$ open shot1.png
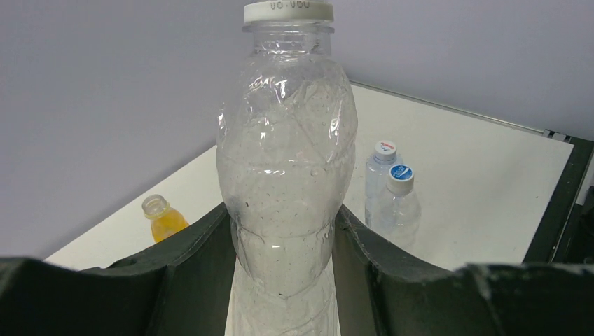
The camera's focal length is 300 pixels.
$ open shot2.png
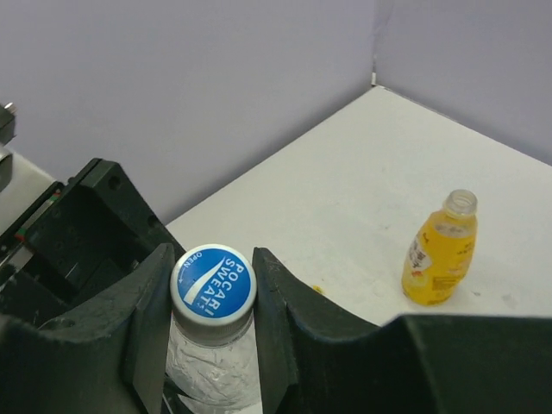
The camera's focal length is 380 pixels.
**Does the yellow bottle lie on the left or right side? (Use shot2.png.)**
right

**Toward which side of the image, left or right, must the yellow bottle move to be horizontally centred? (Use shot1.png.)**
right

